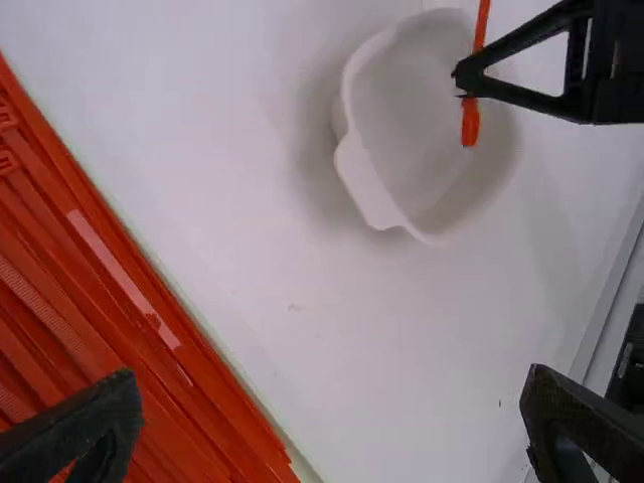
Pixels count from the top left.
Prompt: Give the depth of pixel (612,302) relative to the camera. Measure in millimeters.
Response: Roughly 495mm.

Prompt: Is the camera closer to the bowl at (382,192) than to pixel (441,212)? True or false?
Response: True.

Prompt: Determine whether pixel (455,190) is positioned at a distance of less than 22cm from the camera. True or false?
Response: False.

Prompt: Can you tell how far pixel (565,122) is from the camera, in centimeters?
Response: Pixel (565,122) sits about 50.7cm away.

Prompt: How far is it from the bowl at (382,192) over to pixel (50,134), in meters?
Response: It's about 0.167m.

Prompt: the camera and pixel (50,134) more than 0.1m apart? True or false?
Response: True.

